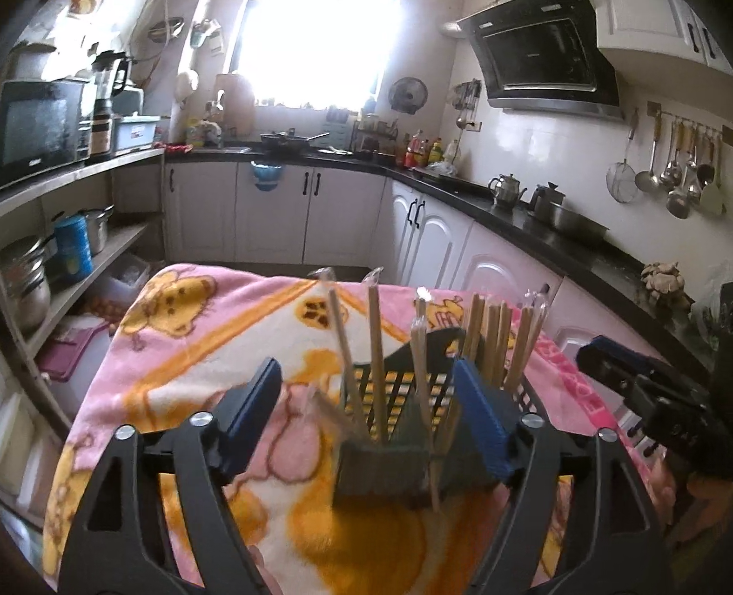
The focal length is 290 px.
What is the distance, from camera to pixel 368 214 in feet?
5.334

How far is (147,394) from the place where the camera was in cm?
25.2

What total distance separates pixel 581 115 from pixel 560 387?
1219mm

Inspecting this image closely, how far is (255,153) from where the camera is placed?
1.289 meters

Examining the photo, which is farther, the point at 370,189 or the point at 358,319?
the point at 370,189

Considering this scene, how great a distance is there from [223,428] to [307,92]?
2.227 meters

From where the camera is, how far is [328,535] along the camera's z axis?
0.610 feet

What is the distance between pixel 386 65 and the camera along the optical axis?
1589 millimetres

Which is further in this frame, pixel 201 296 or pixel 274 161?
pixel 274 161

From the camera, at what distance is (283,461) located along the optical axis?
0.245m

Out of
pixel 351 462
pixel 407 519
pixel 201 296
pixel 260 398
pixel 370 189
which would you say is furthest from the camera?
pixel 370 189

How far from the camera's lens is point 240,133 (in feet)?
5.197

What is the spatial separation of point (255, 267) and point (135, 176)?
93.5cm

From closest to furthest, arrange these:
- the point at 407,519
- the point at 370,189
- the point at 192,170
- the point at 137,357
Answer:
the point at 407,519 < the point at 137,357 < the point at 192,170 < the point at 370,189

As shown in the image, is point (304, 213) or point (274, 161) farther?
point (304, 213)

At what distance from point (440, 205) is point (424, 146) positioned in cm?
90.1

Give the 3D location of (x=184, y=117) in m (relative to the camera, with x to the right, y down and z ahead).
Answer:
(-1.219, -1.199, 1.346)

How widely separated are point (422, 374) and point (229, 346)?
11.22 inches

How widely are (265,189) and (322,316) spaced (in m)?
1.147

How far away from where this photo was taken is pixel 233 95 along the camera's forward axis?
1.430 meters

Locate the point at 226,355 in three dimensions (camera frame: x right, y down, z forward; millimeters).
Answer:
(-188, 79, 349)

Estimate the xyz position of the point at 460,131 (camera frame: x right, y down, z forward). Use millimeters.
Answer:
(666, -1176, 1714)

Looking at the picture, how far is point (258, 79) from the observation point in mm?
1513
